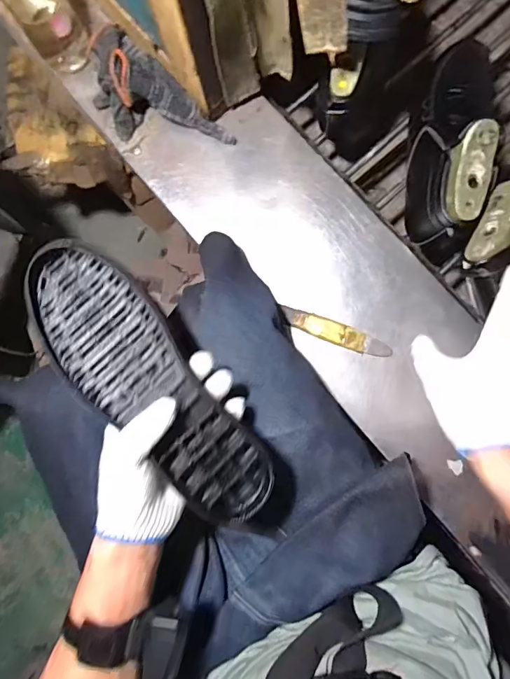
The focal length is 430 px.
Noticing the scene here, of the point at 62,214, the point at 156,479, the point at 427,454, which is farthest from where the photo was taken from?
the point at 62,214

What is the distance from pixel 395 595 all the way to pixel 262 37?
651 millimetres

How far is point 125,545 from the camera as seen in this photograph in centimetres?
36.7

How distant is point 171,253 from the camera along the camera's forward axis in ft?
4.357

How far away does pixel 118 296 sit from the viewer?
402 mm

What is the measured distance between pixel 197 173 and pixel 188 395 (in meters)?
0.359

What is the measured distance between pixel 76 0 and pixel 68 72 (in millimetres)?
134

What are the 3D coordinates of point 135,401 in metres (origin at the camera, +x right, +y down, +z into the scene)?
(-0.110, 0.057, 0.394)

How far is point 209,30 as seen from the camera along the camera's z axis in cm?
46.1

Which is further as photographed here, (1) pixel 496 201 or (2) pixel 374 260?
(2) pixel 374 260

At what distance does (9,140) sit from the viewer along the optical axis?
97.3 cm

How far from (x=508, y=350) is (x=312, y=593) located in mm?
306

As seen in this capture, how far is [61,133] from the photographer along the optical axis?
3.055ft

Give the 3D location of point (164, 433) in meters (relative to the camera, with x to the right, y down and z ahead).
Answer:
(-0.078, 0.081, 0.367)

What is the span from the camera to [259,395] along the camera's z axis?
45.1cm

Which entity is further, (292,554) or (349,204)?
(349,204)

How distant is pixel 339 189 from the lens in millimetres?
591

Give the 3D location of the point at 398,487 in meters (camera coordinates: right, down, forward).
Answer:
(0.158, 0.162, 0.470)

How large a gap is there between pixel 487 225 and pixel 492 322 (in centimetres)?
13.2

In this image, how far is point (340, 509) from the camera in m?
0.452

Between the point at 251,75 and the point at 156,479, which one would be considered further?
the point at 251,75

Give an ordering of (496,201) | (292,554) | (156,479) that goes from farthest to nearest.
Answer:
1. (496,201)
2. (292,554)
3. (156,479)

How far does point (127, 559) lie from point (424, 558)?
326 mm
